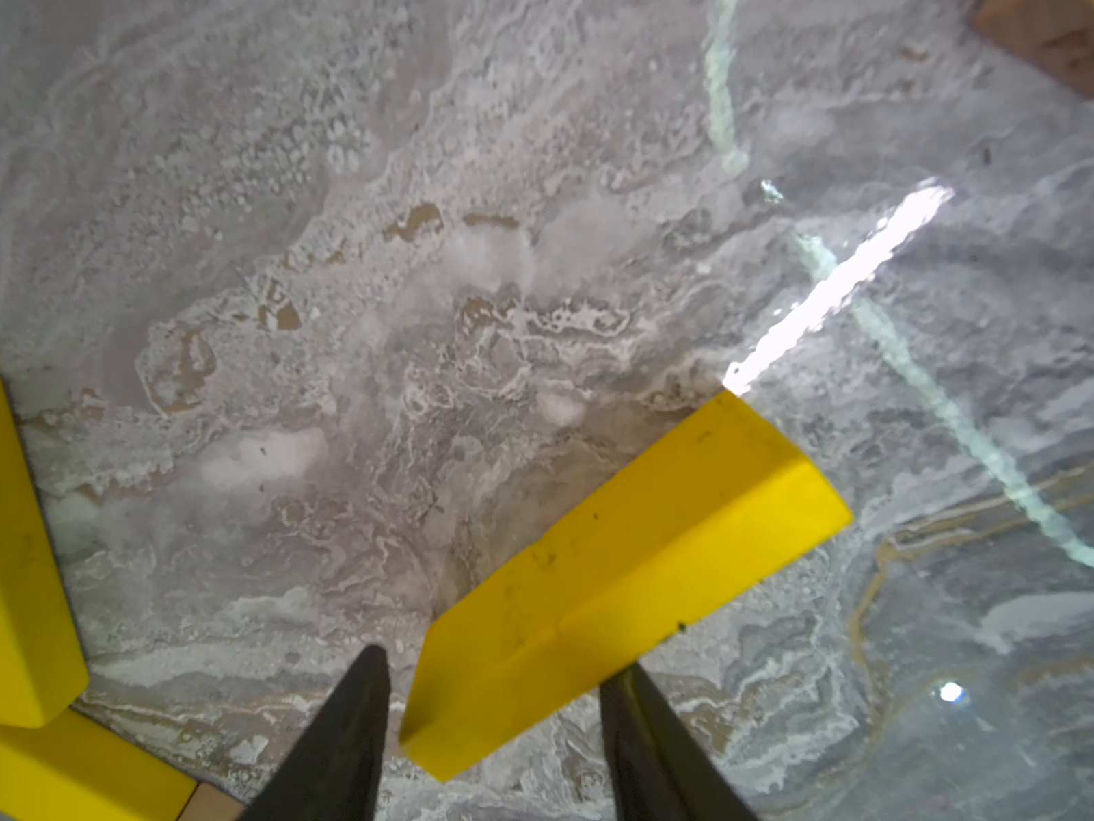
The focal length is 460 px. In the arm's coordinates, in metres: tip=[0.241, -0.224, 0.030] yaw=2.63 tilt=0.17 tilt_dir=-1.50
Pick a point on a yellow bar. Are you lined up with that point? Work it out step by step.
Yellow bar: at (624, 569)
Where the gripper would land: (495, 664)
Offset right in the image ≈ 0.022 m
Offset up in the image ≈ 0.030 m
Image right, in the arm's axes = (cos(yaw), sin(yaw)) = (cos(2.63), sin(2.63)) = (-0.872, 0.490)
Image up, in the arm's axes = (-sin(yaw), cos(yaw)) = (-0.490, -0.872)
Move = offset right * image right + offset up * image up = 0.022 * (-0.872, 0.490) + 0.030 * (-0.490, -0.872) = (-0.034, -0.015) m
Target = tip + move = (0.241, -0.224) + (-0.034, -0.015) = (0.207, -0.239) m
Distance to move = sqrt((-0.034)^2 + (-0.015)^2) = 0.037 m
Lined up (within 0.02 m)? 0.037 >= 0.02, so no
